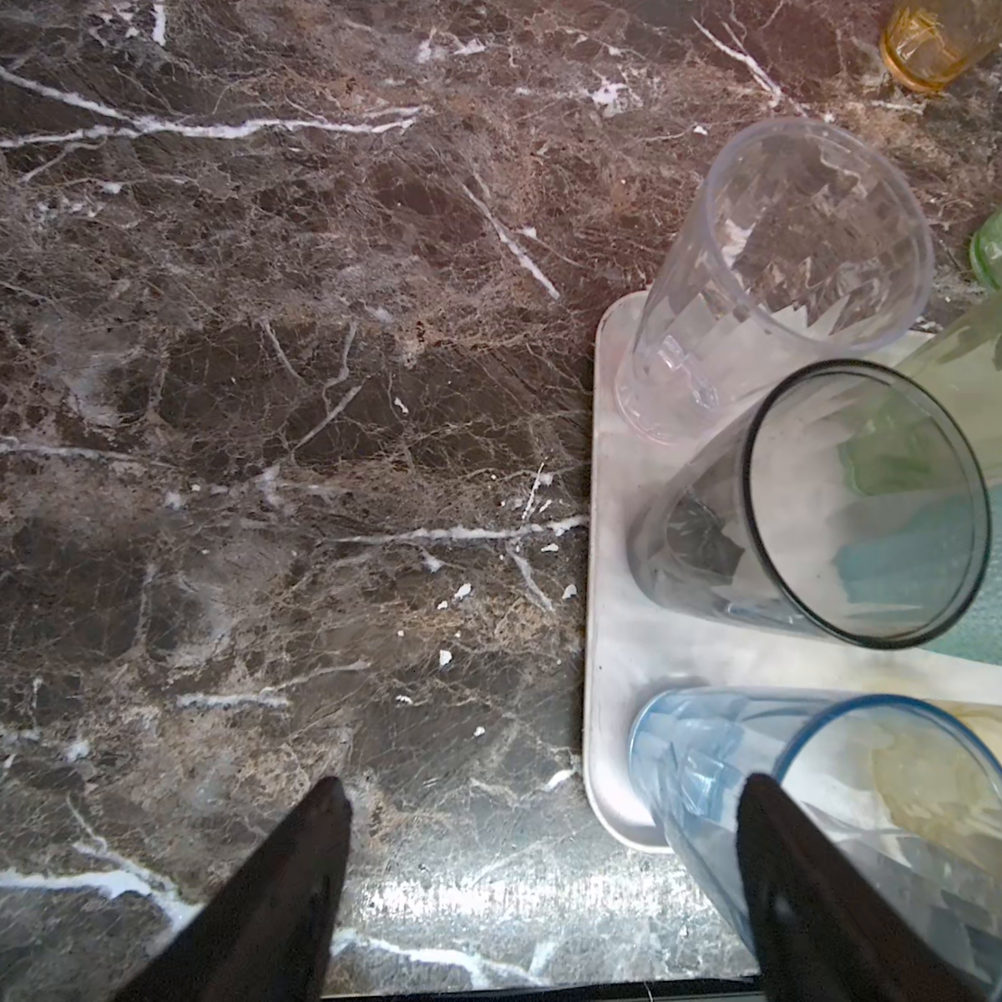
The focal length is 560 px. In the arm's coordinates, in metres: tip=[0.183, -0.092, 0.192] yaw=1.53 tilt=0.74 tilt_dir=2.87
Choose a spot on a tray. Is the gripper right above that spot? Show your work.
Tray: at (657, 649)
Going straight down, the gripper lands at: (463, 696)
Gap right in the picture ~ 0.098 m
Gap up in the picture ~ 0.019 m
Picture right, in the arm's axes = (cos(yaw), sin(yaw)) = (cos(1.53), sin(1.53)) = (0.041, 0.999)
Picture up, in the arm's axes = (-sin(yaw), cos(yaw)) = (-0.999, 0.041)
Move = gap right * picture right + gap up * picture up = 0.098 * (0.041, 0.999) + 0.019 * (-0.999, 0.041) = (-0.015, 0.099) m
Goal = tip + move = (0.183, -0.092) + (-0.015, 0.099) = (0.168, 0.007) m
Distance to move = sqrt((-0.015)**2 + 0.099**2) = 0.100 m
Lined up (within 0.02 m)? 0.100 >= 0.02, so no
